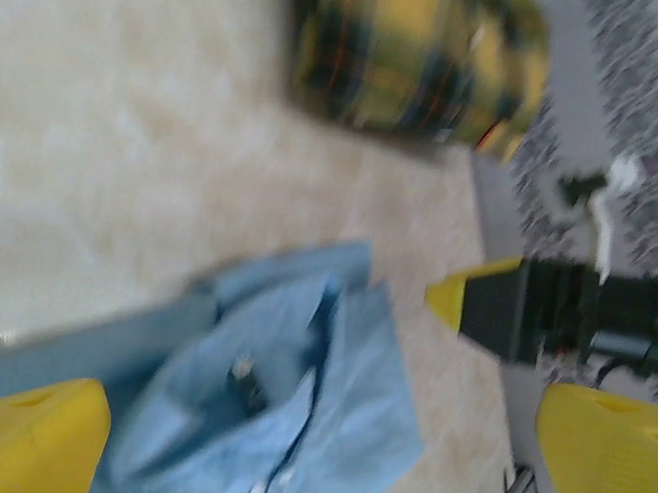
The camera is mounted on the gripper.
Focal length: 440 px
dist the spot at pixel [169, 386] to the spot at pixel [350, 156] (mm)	300
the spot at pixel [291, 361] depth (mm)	274
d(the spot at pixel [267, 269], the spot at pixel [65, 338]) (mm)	127
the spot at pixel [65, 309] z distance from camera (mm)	226
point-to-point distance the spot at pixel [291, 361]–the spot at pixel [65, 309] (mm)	130
